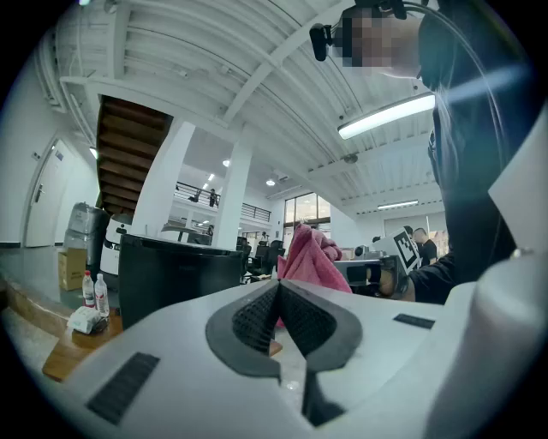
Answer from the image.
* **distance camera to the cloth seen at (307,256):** 0.15 m
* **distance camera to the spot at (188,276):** 0.36 m
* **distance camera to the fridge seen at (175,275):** 0.33 m
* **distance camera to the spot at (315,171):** 2.61 m
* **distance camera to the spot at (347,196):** 3.65 m
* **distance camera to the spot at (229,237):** 1.35 m
